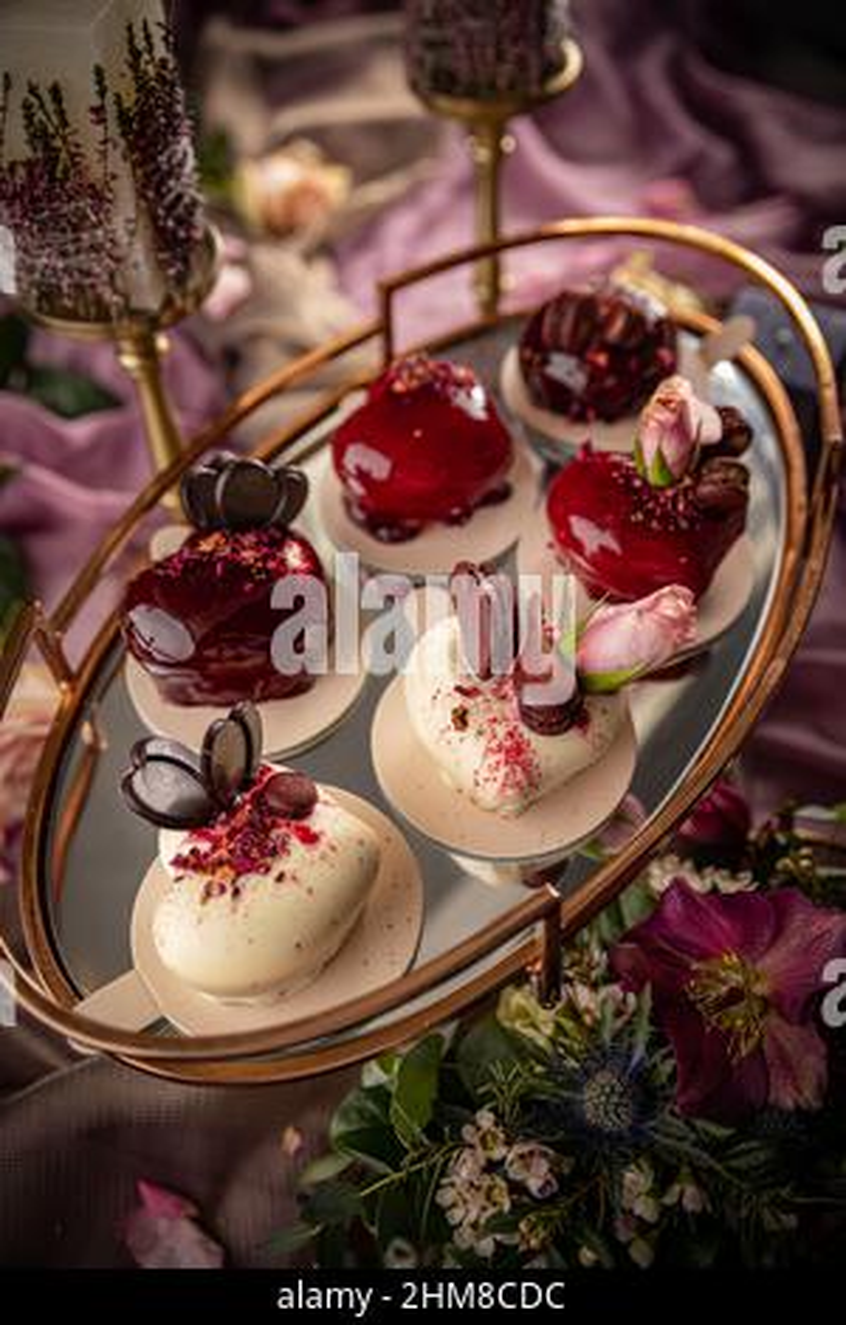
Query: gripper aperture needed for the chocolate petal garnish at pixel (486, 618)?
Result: Approximately 0.6 inches
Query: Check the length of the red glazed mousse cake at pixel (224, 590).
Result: Approximately 2.7 inches
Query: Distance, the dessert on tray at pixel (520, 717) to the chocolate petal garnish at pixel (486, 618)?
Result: Approximately 1.2 inches
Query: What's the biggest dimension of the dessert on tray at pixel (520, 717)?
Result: Approximately 3.8 inches
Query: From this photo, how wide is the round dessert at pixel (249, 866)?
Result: Approximately 2.8 inches
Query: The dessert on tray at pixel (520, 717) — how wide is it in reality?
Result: Approximately 2.7 inches
